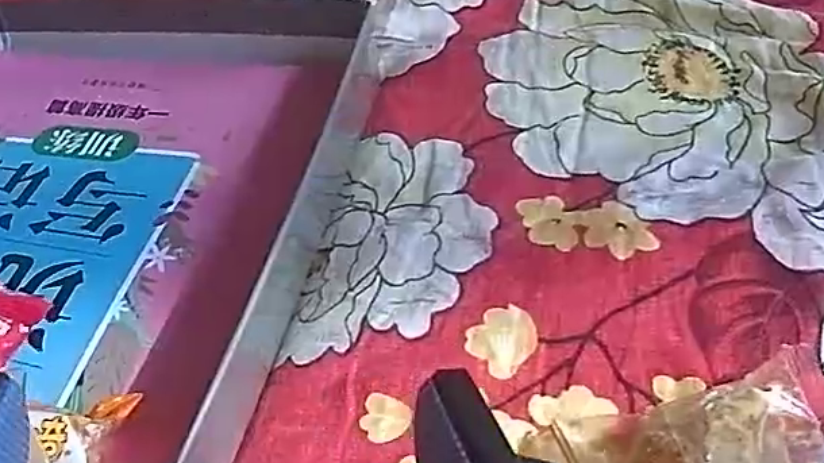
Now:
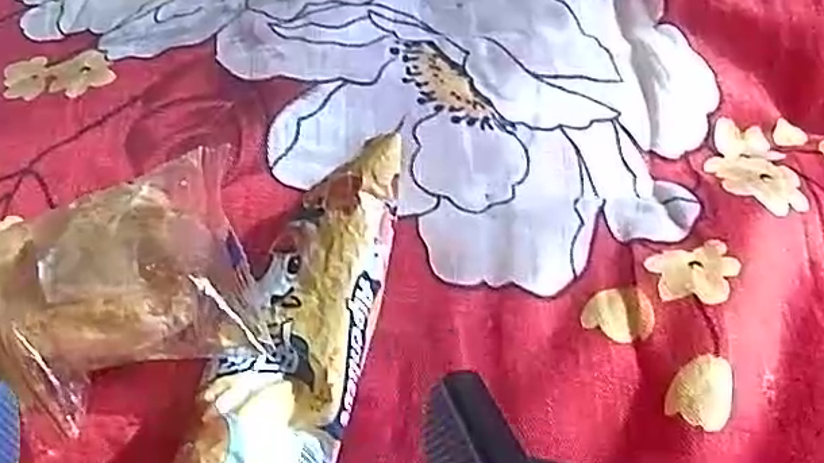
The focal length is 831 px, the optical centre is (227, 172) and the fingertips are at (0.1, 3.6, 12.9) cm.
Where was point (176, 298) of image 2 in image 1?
out of view
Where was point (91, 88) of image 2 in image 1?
[638, 251]
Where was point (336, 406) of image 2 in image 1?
out of view
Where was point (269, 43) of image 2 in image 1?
[805, 232]
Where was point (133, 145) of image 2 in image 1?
[697, 326]
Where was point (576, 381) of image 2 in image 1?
out of view
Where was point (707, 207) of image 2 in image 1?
out of view
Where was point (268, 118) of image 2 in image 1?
[818, 313]
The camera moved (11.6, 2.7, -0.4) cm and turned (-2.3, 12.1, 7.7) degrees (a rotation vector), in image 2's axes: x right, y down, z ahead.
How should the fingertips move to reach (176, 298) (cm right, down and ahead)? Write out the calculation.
Same point in image 1: out of view, so can't triangulate
Depth by eye ≈ 16.7 cm
Right of the camera = (x − centre x) × depth / focal length = (176 − 227) × 16.7 / 831 = -1.0 cm
Down from the camera = (y − centre y) × depth / focal length = (298 − 172) × 16.7 / 831 = 2.5 cm
Offset = (right, down, depth) − fingertips = (-1.0, 2.5, 16.7) − (0.1, 3.6, 12.9) = (-1.1, -1.1, 3.8) cm
Would the fingertips close on that exact spot? no
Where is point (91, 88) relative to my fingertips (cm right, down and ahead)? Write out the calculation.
Same point in image 1: (638, 251)
Lens distortion: too large to triangulate
Depth by eye ≈ 25.4 cm
Right of the camera = (x − centre x) × depth / focal length = (91 − 227) × 25.4 / 831 = -4.2 cm
Down from the camera = (y − centre y) × depth / focal length = (88 − 172) × 25.4 / 831 = -2.6 cm
Offset = (right, down, depth) − fingertips = (-4.2, -2.6, 25.4) − (0.1, 3.6, 12.9) = (-4.3, -6.2, 12.5) cm
Would the fingertips close on that exact spot? no
